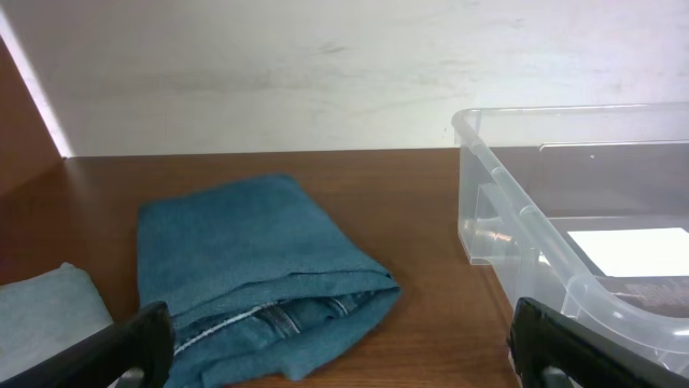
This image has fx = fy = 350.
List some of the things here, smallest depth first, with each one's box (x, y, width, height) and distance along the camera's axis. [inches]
1. blue folded jeans: [138, 176, 262, 211]; 10.4 in
2. gray folded cloth: [0, 263, 112, 119]; 10.4 in
3. white paper: [567, 227, 122, 50]; 14.1 in
4. clear plastic bin: [452, 103, 237, 273]; 15.6 in

